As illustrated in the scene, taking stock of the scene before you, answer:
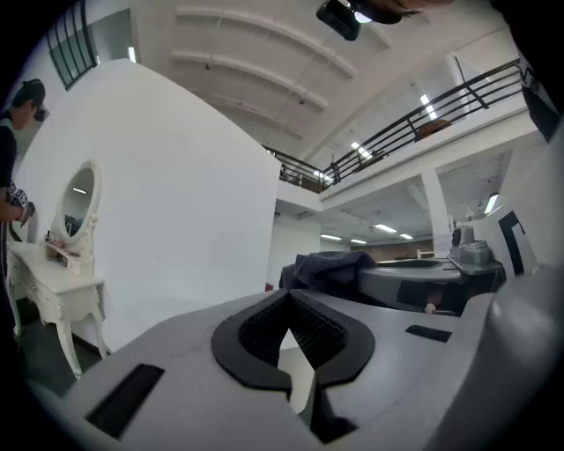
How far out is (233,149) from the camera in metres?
1.030

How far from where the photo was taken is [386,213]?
3.333m

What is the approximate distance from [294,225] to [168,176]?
3.825 metres

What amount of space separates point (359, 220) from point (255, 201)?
403.6 cm

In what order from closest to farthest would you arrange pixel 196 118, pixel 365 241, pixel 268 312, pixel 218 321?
pixel 218 321
pixel 268 312
pixel 196 118
pixel 365 241

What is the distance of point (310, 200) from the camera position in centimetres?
326.9

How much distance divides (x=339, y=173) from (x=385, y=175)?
142.4 centimetres

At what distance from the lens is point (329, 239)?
566.3 cm

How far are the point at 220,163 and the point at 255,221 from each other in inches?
21.89

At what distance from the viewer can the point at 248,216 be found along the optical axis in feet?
3.307

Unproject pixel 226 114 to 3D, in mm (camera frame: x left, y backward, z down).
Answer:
(2139, -3823, -4034)

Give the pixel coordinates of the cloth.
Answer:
(328,268)

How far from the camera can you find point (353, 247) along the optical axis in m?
6.255

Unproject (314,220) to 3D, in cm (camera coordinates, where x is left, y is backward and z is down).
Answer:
(-102.3, -470.3, -12.9)

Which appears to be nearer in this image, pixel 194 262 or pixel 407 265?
pixel 407 265

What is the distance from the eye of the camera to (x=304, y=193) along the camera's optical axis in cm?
321.0

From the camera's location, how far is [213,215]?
0.889 metres

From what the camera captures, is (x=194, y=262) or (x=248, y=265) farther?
(x=248, y=265)
